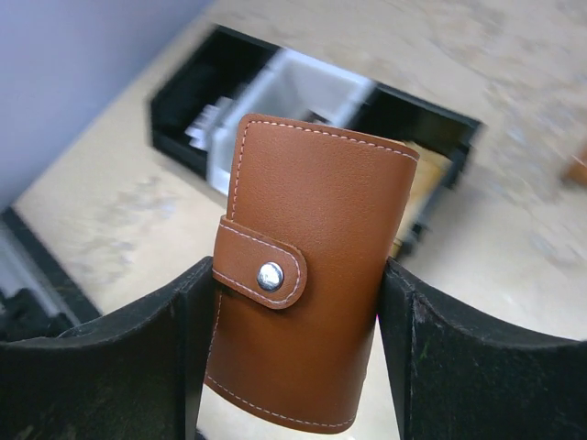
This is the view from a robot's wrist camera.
Say whether the card holder near (x=321, y=197) is located less than 79 mm from the camera that shot this. Yes or no? No
How far from the camera would you say the point at (x=124, y=284) is? A rough figure will do. Tell me briefly. About 450 mm.
What is the Euclidean distance between the card holder near (x=321, y=197) and the point at (x=236, y=321)? A rough figure will do. Tell me briefly. Roughly 52 mm.
